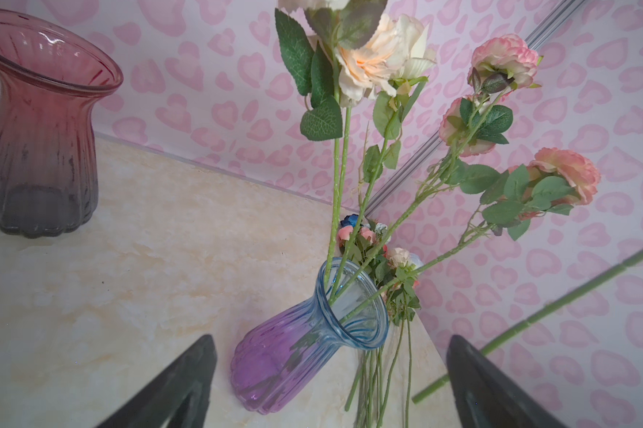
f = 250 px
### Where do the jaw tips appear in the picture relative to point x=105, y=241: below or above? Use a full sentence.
In the picture, the jaw tips are below point x=105, y=241.

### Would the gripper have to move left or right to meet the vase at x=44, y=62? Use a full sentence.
The lateral correction needed for the vase at x=44, y=62 is to the left.

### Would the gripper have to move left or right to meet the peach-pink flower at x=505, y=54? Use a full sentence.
The lateral correction needed for the peach-pink flower at x=505, y=54 is to the right.

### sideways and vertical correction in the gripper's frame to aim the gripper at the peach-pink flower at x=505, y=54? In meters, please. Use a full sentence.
The alignment correction needed for the peach-pink flower at x=505, y=54 in the gripper's frame is 0.210m to the right and 0.110m up.

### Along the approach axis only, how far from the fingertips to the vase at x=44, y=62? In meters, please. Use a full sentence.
The axial distance from the jaws to the vase at x=44, y=62 is 0.222m.

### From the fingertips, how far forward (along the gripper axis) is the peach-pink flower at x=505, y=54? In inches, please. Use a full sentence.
The gripper's remaining advance to be level with the peach-pink flower at x=505, y=54 is 10.5in.

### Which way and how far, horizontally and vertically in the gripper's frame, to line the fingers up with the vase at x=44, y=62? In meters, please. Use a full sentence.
In the end effector's frame, pointing the fingers straight at the vase at x=44, y=62 calls for a shift of 0.280m to the left and 0.101m up.

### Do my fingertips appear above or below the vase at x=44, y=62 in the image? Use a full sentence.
In the image, the fingertips are below the vase at x=44, y=62.

